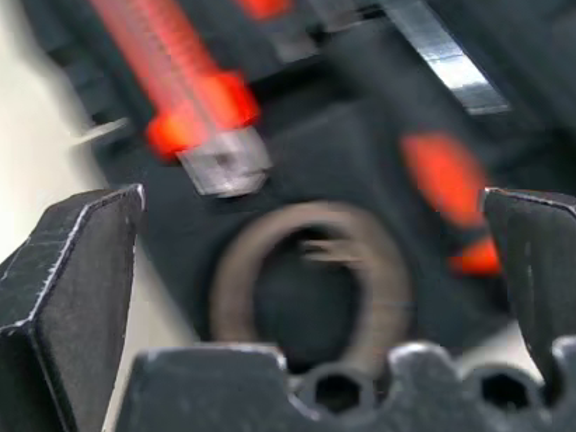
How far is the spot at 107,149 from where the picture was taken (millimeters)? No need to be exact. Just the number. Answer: 172
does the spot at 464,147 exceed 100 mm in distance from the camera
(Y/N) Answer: Y
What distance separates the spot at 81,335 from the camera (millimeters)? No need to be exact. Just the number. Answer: 70
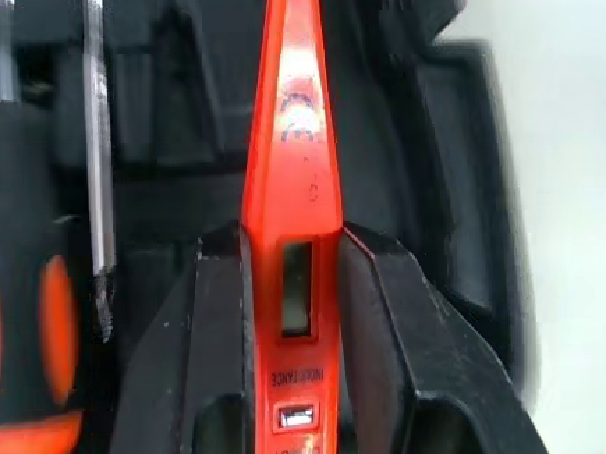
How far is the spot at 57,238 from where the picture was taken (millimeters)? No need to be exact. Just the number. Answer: 122
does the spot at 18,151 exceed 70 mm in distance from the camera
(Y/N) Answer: Y
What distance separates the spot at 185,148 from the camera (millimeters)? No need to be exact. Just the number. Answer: 139
